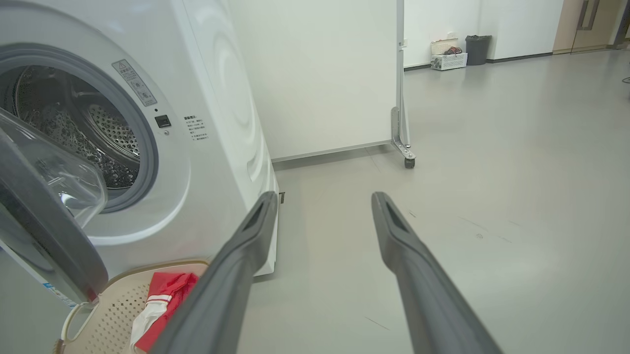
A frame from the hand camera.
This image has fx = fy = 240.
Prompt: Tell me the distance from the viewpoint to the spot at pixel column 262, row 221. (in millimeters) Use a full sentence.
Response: Looking through the camera, the spot at pixel column 262, row 221 is about 94 millimeters away.

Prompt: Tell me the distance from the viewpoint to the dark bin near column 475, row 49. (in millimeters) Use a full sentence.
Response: Looking through the camera, the dark bin near column 475, row 49 is about 2933 millimeters away.

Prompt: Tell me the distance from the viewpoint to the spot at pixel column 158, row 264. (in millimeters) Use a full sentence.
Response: Looking through the camera, the spot at pixel column 158, row 264 is about 606 millimeters away.

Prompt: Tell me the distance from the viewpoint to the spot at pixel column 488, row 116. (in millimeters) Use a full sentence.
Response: Looking through the camera, the spot at pixel column 488, row 116 is about 1427 millimeters away.

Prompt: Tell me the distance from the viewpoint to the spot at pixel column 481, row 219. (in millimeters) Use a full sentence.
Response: Looking through the camera, the spot at pixel column 481, row 219 is about 748 millimeters away.

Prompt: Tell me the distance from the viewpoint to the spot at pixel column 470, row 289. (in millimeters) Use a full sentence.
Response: Looking through the camera, the spot at pixel column 470, row 289 is about 568 millimeters away.

